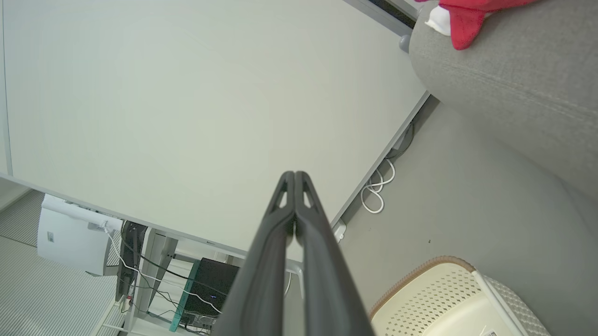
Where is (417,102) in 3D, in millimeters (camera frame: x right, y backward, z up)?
(381, -714, 201)

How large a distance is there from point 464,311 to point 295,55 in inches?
28.10

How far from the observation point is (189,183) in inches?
31.99

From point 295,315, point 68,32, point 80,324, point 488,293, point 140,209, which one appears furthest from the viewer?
point 80,324

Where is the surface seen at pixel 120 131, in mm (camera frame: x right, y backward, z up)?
(-552, -704, 111)

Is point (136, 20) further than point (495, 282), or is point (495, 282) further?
point (136, 20)

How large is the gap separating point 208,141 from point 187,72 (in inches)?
8.32

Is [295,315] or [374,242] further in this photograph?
[295,315]

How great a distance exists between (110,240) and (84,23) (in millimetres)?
1074

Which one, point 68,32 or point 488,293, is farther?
point 68,32

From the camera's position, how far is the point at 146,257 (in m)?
1.09

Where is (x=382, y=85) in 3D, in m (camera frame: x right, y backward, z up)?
(0.258, -0.682, 0.243)

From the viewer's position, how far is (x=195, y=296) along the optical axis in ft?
5.88

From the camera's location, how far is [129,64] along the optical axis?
0.61 m

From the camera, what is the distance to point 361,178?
0.84 meters

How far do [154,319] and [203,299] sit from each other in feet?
1.16

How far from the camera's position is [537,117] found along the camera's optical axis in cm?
18.3

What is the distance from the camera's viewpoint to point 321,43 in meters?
0.62

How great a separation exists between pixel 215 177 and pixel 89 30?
0.53 m

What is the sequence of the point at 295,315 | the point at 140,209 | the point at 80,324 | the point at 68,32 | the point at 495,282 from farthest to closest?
the point at 80,324, the point at 295,315, the point at 140,209, the point at 68,32, the point at 495,282

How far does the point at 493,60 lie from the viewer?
0.21 m

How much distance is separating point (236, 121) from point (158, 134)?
0.25m

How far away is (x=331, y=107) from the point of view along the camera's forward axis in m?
0.71
